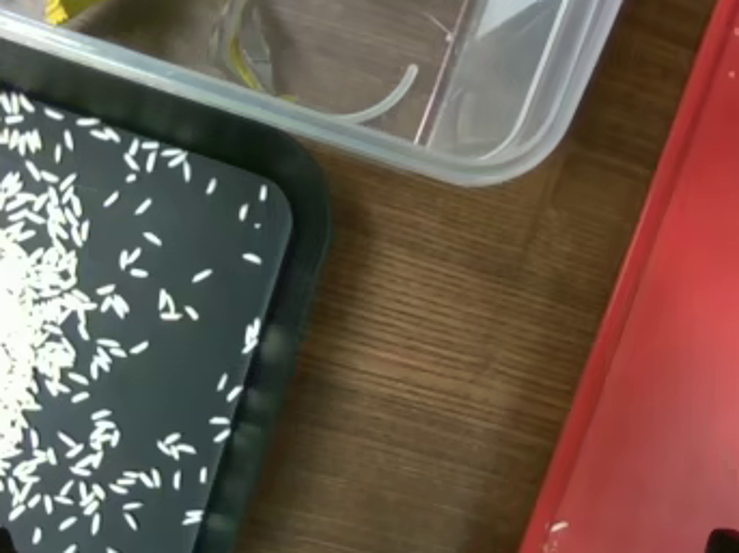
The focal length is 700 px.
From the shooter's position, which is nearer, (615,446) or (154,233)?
(154,233)

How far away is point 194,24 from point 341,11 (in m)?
0.047

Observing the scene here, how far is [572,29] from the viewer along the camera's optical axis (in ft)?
0.475

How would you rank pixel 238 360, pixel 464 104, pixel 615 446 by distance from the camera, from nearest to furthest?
pixel 464 104 → pixel 238 360 → pixel 615 446

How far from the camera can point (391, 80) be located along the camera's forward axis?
23.3cm

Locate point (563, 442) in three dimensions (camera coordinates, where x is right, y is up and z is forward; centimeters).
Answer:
(7.0, -6.0, 24.9)

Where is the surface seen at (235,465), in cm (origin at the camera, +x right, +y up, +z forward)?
(-4.5, -6.4, 23.2)

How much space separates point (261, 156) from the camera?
225 millimetres

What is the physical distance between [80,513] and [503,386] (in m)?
0.150

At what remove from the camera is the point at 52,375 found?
22.2 centimetres

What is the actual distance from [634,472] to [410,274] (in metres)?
0.111

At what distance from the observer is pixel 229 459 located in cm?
23.2

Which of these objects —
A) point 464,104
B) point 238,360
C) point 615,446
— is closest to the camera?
point 464,104

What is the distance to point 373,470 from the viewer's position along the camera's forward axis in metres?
0.242

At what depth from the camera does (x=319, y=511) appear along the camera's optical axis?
24.0 centimetres

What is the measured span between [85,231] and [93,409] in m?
0.058

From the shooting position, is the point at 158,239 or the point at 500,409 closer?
the point at 158,239

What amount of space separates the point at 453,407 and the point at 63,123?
0.158m

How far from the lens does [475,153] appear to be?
5.88 inches

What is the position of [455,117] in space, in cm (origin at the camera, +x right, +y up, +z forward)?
(2.8, 5.1, 22.8)

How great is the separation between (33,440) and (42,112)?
0.104 metres

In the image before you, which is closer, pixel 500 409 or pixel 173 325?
pixel 173 325

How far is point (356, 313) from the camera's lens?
0.238m
